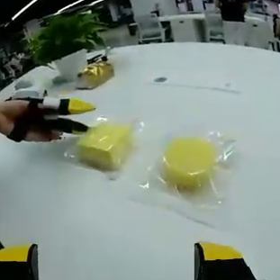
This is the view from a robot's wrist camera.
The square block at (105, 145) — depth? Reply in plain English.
The square block at (105, 145) lies at roughly 32.4 cm from the camera.
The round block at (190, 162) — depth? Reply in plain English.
The round block at (190, 162) lies at roughly 24.9 cm from the camera.
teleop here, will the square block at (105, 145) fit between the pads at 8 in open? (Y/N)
Y.
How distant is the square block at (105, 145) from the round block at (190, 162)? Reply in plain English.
The round block at (190, 162) and the square block at (105, 145) sit about 14.4 cm from each other.
